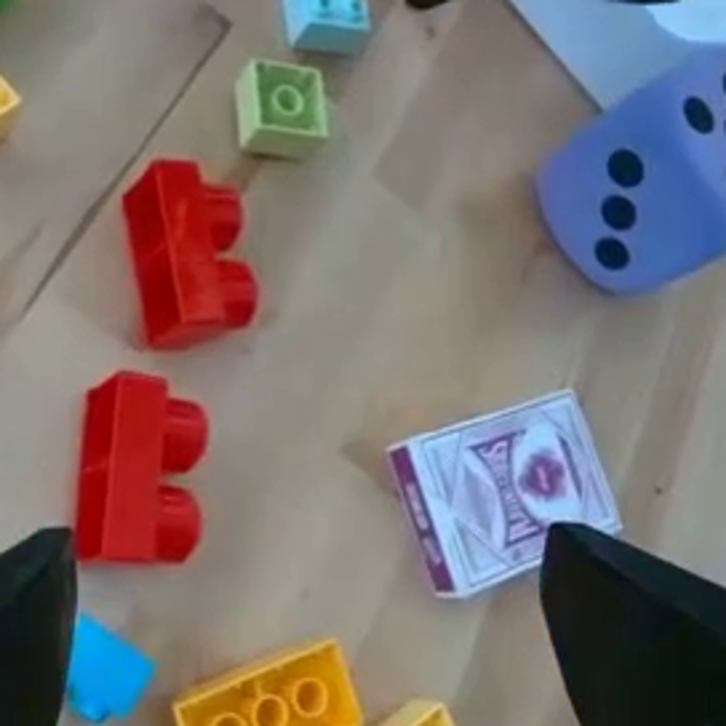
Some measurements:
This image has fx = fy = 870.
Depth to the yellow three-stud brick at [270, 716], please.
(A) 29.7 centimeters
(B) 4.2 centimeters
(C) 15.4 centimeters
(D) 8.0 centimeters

(A) 29.7 centimeters

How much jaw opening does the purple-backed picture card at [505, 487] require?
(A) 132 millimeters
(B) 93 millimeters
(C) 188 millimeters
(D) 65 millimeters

(D) 65 millimeters

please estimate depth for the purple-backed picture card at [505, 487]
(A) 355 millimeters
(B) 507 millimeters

(A) 355 millimeters

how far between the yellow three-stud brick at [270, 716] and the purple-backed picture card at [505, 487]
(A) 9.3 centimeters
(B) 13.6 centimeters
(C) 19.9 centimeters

(B) 13.6 centimeters

